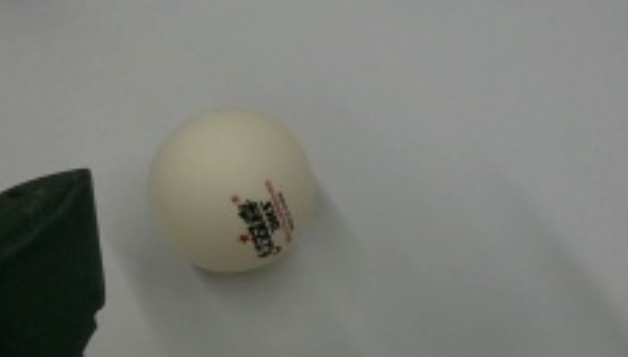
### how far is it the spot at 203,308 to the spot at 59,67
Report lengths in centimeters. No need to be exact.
9 cm

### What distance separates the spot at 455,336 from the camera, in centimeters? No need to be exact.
15 cm

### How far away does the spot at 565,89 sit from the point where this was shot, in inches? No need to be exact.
8 in

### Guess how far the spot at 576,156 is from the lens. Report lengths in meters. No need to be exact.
0.19 m

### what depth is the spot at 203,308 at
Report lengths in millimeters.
153 mm

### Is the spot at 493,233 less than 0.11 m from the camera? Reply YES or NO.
NO

